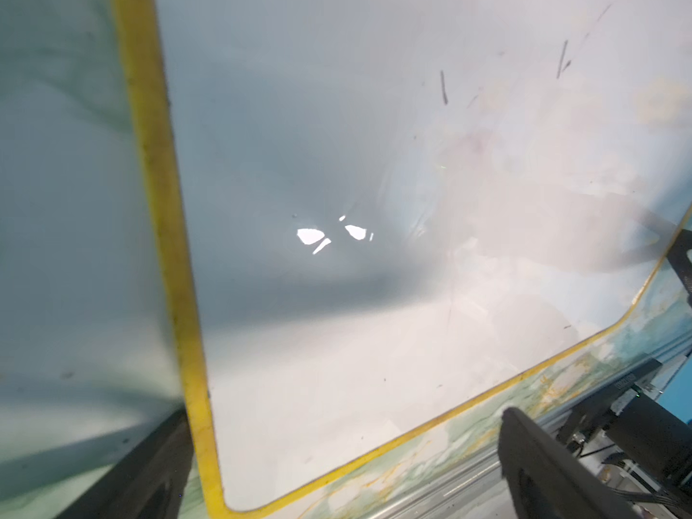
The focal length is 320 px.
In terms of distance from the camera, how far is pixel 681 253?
226mm

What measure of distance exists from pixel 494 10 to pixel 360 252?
0.062m

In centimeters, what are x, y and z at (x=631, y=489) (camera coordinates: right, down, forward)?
(29.2, 22.1, 35.1)

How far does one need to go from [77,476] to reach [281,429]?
5.4cm

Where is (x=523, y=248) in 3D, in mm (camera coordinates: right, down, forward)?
(69, -4, 129)

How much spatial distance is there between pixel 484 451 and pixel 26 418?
258 mm

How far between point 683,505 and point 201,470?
1.446 ft

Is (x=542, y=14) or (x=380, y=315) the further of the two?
(x=380, y=315)

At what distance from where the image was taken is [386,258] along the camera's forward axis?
0.097 metres

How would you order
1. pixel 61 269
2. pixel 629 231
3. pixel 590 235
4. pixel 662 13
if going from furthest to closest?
pixel 629 231 → pixel 590 235 → pixel 662 13 → pixel 61 269

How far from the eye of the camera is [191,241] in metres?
0.066

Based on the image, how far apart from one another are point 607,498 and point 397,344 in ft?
0.213

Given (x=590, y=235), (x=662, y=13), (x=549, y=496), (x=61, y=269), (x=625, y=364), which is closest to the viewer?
(x=61, y=269)

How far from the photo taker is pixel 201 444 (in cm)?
9.7

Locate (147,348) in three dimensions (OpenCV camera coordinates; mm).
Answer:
(-44, 18, 73)

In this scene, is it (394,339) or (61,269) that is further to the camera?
(394,339)

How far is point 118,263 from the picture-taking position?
0.061m

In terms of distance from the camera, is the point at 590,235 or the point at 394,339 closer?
the point at 394,339

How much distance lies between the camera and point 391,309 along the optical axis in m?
0.110

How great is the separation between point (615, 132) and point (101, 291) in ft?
0.545

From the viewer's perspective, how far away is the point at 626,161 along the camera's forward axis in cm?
13.5

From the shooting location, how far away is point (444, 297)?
12.1cm

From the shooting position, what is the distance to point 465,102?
8.2 cm
